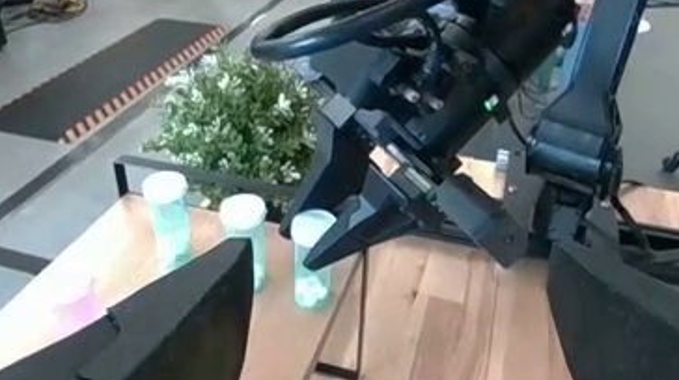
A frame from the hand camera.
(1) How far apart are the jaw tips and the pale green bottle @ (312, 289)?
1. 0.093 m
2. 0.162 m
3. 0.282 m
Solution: 3.
